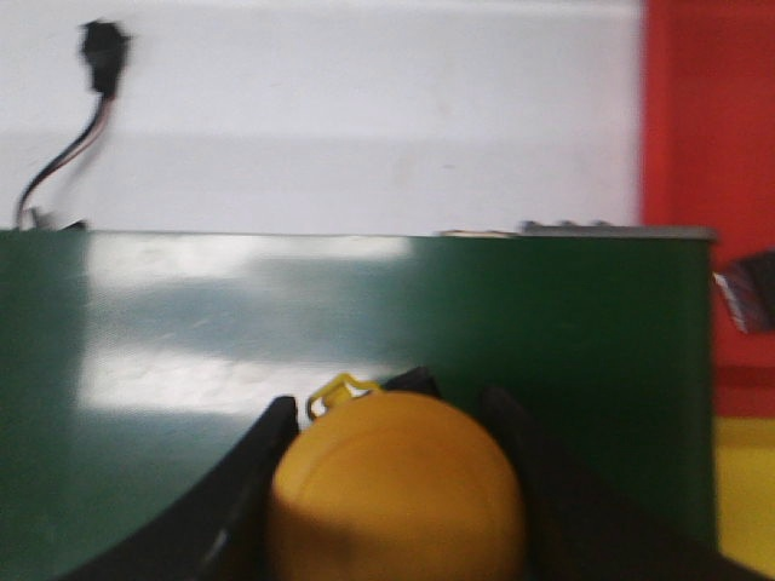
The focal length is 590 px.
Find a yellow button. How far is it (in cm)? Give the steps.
Pixel: (394, 496)
Edges: (273, 485), (517, 485)
Span in pixels = 517 - 273 = 244 px
Real span: about 3.6 cm
Depth = focal length * real span / span in pixels = 590 * 3.6 / 244 = 8.7 cm
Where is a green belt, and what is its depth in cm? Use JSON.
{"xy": [365, 315], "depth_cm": 23.6}
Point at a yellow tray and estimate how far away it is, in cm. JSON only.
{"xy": [745, 485], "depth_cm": 28.3}
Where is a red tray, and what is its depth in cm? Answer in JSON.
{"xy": [709, 121], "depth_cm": 32.1}
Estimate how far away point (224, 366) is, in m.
0.235
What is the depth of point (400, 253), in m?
0.240
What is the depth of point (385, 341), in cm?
23.4
